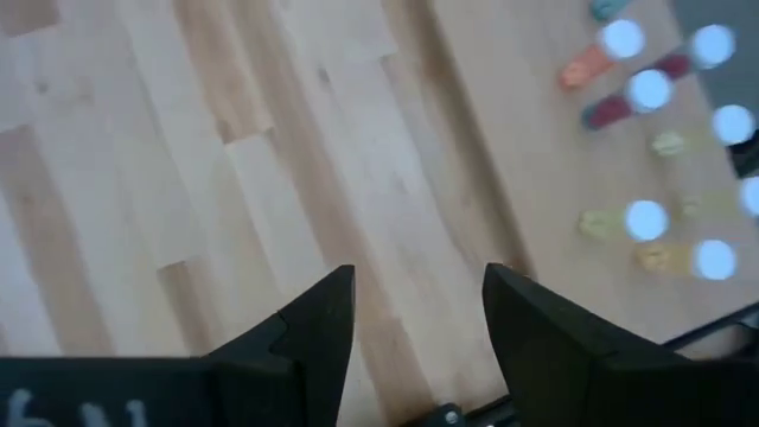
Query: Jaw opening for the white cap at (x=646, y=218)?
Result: About 2.8 cm.
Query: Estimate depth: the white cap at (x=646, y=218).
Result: About 24.6 cm.
